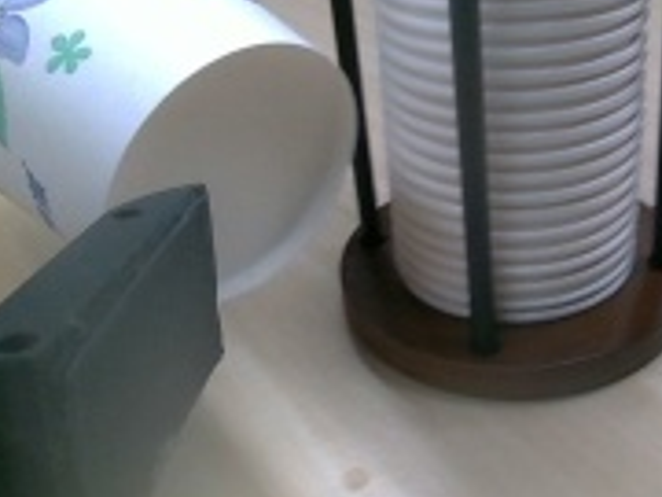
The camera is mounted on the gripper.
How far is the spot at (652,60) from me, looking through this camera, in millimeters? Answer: 376 millimeters
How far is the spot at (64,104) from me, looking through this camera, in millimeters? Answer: 132 millimeters
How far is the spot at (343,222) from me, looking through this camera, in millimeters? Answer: 292 millimeters
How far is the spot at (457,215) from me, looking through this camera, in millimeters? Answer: 201 millimeters
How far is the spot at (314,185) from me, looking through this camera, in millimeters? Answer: 163 millimeters
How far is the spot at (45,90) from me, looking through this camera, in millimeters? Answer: 134 millimeters
